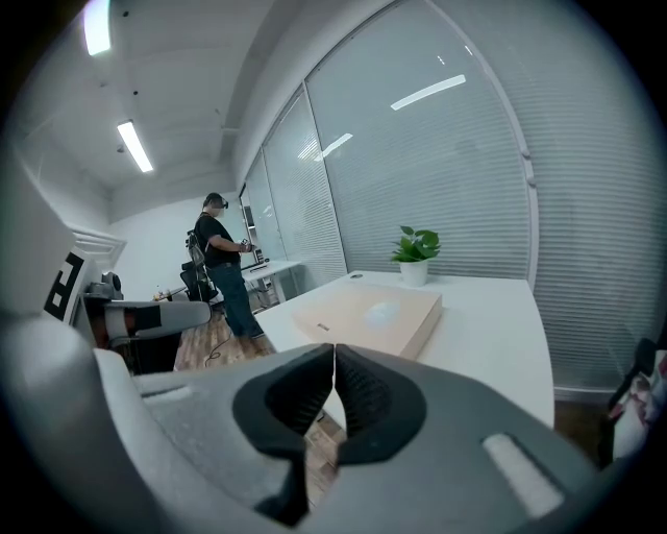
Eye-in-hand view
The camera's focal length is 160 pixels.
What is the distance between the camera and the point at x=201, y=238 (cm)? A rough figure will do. About 130 centimetres.
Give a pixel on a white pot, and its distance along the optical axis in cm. x=414, y=274, 50 centimetres
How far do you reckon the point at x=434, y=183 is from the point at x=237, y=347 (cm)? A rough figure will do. Estimated: 243 centimetres.
